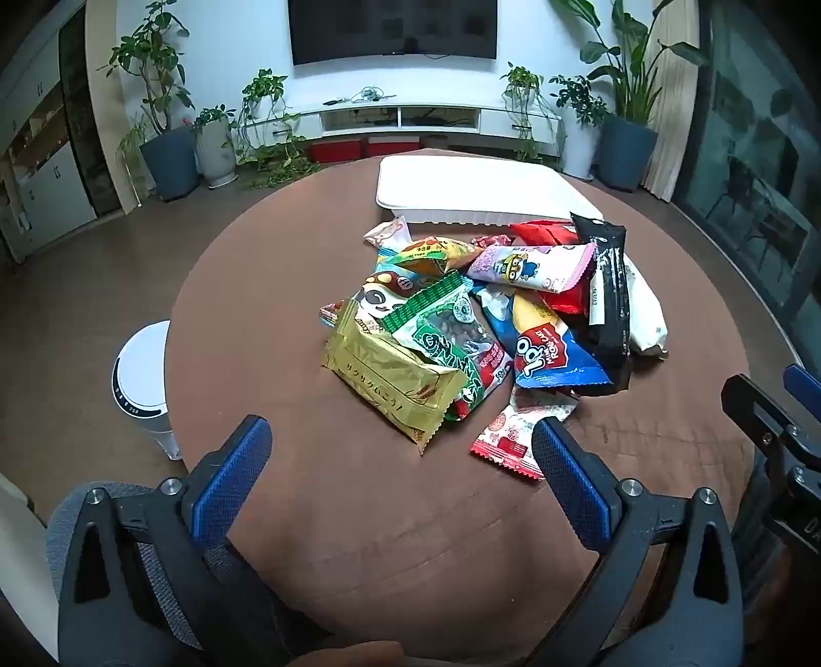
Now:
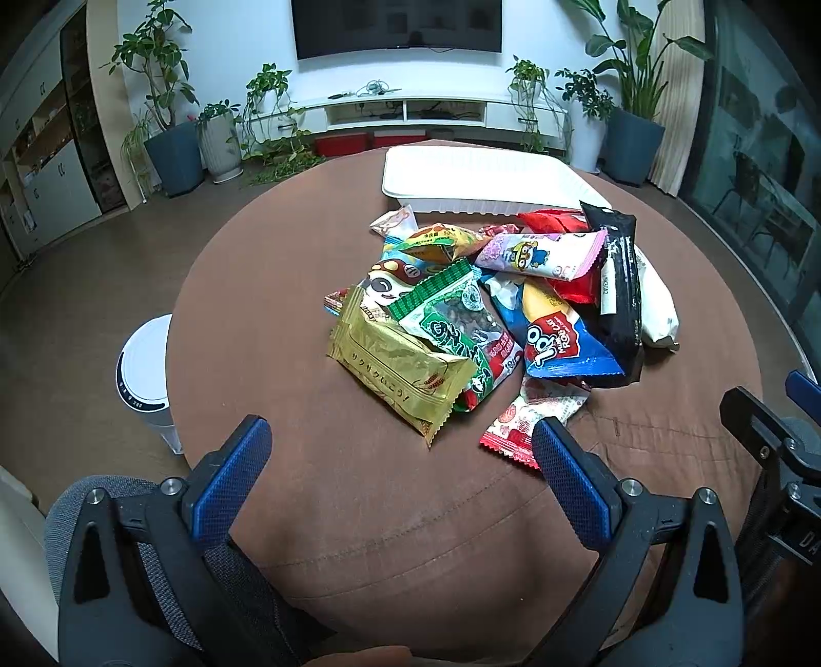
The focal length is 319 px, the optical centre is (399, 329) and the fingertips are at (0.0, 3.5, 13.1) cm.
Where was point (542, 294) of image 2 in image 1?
[531, 306]
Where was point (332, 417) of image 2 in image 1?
[326, 425]
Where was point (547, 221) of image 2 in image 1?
[538, 232]
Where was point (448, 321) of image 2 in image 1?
[439, 333]
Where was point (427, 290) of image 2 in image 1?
[420, 303]
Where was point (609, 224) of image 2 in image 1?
[599, 235]
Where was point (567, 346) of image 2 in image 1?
[555, 357]
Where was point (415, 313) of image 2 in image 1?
[408, 325]
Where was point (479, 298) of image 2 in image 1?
[470, 310]
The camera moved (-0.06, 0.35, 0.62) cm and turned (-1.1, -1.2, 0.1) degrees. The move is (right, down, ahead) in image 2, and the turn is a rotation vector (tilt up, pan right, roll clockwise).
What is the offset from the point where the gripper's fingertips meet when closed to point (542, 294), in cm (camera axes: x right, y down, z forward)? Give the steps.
Match in image 1: (531, 306)
Lens distortion: small
Corrected for the turn = (531, 306) rotated by (1.1, 1.2, -0.1) degrees = (539, 299)
Shift in y = 299 - 294 = 5 px, too small to triangulate
Depth ≈ 20.9 cm
Right of the camera ≈ 10.1 cm
Down from the camera ≈ -2.5 cm
From the fingertips = (right, down, depth) - fingertips = (10.1, -2.5, 20.9) - (0.0, 3.5, 13.1) = (10.1, -6.0, 7.8) cm
Between the fingers? no
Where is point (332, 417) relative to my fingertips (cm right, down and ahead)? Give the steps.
Match in image 1: (326, 425)
Lens distortion: small
Corrected for the turn = (326, 425) rotated by (1.1, 1.2, -0.1) degrees = (334, 418)
Shift in x = 334 - 332 = 2 px, too small to triangulate
Depth ≈ 19.1 cm
Right of the camera ≈ -4.2 cm
Down from the camera ≈ 5.5 cm
From the fingertips = (right, down, depth) - fingertips = (-4.2, 5.5, 19.1) - (0.0, 3.5, 13.1) = (-4.2, 2.0, 6.0) cm
Between the fingers? no
